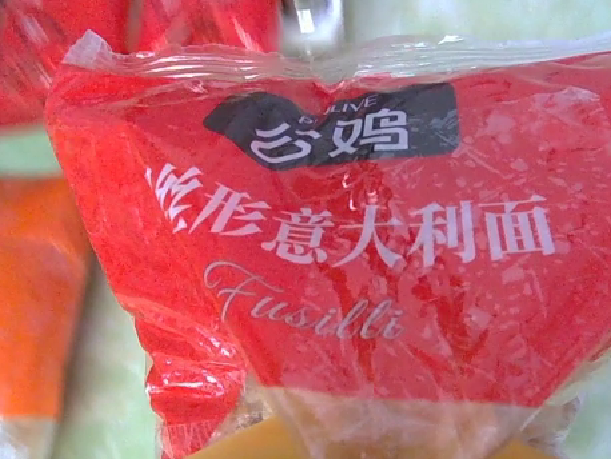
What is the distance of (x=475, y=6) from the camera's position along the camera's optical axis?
14.22 inches

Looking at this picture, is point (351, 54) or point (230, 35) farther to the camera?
point (351, 54)

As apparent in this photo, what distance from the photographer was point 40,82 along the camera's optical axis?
271 millimetres

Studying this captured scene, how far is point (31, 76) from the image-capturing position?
0.889 feet

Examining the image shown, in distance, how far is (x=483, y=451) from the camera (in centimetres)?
6.8

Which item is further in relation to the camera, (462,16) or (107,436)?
(462,16)

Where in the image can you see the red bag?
[366, 248]

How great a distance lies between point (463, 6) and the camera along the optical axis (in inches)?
14.30

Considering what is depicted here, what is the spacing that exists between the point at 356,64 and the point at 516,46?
0.111 m

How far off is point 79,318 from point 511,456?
0.302 meters

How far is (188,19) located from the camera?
0.860 feet

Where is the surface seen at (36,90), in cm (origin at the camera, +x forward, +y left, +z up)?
(27.3, 13.5, 7.0)

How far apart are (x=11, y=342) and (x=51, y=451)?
0.069 meters

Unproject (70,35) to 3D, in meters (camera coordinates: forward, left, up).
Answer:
(0.275, 0.120, 0.099)

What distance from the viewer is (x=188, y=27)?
0.261 meters

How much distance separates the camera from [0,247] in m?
0.288

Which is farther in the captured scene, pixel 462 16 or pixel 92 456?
pixel 462 16

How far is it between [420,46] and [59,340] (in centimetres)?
28.9
